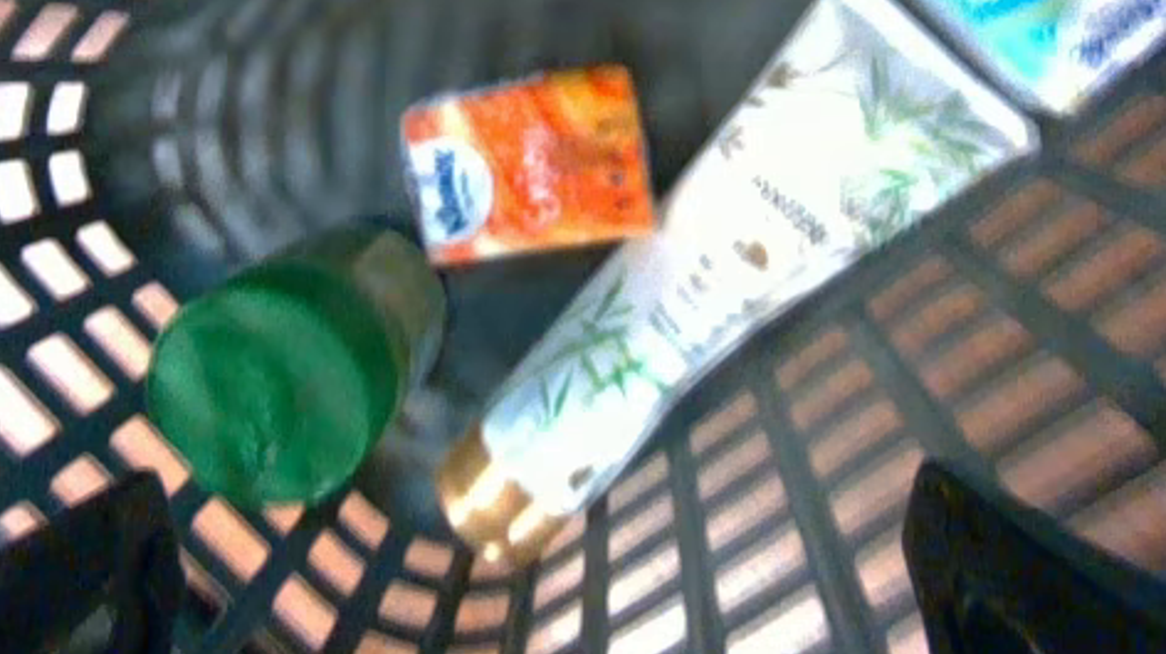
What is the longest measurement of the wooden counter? I can't find the wooden counter in this picture.
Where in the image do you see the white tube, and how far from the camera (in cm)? (744, 250), 23.5 centimetres
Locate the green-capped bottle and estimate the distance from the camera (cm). (270, 373), 21.2 centimetres
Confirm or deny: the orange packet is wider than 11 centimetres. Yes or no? no
